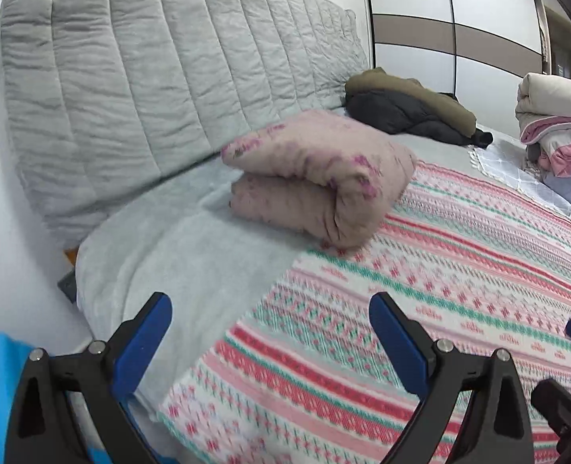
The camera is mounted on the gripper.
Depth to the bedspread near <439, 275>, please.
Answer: Close to 12.2 inches.
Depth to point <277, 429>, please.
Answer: Close to 7.1 inches.
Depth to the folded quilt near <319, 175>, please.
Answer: Close to 12.0 inches.
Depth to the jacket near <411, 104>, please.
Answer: Close to 27.8 inches.
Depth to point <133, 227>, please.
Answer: Close to 15.5 inches.
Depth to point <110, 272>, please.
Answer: Close to 12.8 inches.
